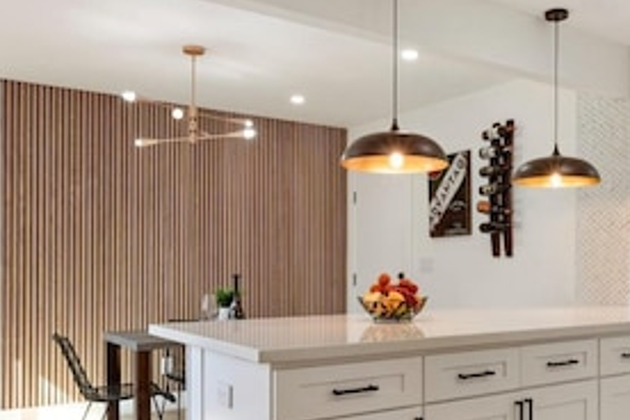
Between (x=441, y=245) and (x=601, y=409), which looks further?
(x=441, y=245)

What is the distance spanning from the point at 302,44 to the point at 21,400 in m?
3.36

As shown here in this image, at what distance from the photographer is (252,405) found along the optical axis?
2.40 m

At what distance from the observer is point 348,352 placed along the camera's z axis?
92.8 inches

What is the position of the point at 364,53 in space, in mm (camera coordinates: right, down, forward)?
(331, -983, 4724)

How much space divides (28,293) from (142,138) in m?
1.46

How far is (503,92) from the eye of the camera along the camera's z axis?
5.48 metres

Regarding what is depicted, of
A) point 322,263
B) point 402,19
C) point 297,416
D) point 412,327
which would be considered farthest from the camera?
point 322,263

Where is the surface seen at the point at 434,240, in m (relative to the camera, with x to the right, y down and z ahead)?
(1.03, 0.26, 6.20)

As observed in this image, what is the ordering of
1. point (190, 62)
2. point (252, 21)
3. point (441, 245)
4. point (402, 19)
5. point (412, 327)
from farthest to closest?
point (441, 245), point (190, 62), point (252, 21), point (402, 19), point (412, 327)

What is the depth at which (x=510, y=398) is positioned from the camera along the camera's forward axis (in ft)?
8.97

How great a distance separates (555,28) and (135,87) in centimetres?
330

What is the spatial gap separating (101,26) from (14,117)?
182 centimetres

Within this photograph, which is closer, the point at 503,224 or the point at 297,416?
the point at 297,416

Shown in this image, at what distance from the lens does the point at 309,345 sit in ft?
7.59

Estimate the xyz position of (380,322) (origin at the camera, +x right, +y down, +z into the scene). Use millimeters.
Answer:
(283, 475, 3086)

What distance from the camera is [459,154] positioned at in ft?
19.4

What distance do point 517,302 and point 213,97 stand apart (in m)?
2.90

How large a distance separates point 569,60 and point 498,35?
0.58m

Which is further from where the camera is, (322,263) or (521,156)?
(322,263)

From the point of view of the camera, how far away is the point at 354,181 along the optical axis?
7244 millimetres

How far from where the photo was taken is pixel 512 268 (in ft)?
17.5

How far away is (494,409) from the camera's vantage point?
269 centimetres
